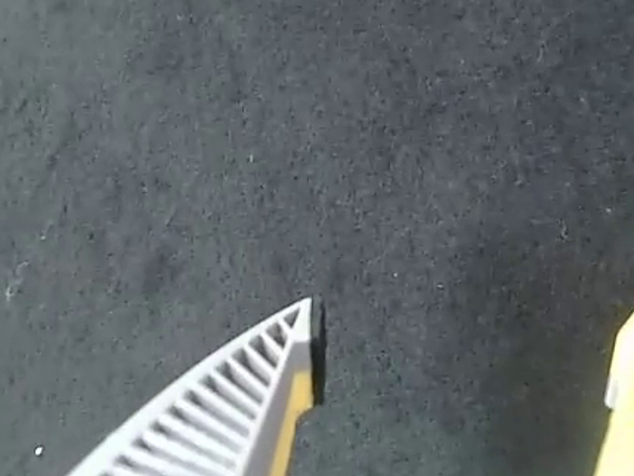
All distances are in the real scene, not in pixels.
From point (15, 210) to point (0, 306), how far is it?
0.101 ft

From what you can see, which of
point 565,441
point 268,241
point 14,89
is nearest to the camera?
point 565,441

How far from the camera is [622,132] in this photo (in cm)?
14.7

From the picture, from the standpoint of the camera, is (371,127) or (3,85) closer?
(371,127)

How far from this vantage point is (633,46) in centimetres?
15.0

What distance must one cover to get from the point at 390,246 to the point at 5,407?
0.128 metres

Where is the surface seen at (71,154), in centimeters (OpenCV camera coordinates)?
(-7.8, -2.7, 21.8)

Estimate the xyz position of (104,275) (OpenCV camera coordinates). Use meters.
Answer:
(-0.062, 0.011, 0.202)

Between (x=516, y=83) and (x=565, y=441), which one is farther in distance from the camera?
(x=516, y=83)

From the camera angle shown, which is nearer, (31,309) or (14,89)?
(31,309)

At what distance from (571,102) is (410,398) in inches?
3.08

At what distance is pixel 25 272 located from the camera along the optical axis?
215 millimetres

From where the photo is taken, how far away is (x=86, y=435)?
193 millimetres

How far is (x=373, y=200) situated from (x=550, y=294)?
4.9 cm

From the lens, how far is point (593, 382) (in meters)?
0.140

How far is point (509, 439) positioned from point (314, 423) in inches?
1.82

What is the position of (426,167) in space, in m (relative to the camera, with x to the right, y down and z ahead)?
(0.027, -0.017, 0.165)

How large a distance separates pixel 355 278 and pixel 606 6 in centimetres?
8.9

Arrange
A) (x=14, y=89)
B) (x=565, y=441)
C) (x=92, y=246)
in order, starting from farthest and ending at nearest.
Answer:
1. (x=14, y=89)
2. (x=92, y=246)
3. (x=565, y=441)

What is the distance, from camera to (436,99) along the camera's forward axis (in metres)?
0.168

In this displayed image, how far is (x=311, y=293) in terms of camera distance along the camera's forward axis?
0.563ft

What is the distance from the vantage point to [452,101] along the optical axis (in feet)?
0.545

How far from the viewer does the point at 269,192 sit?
0.183 meters
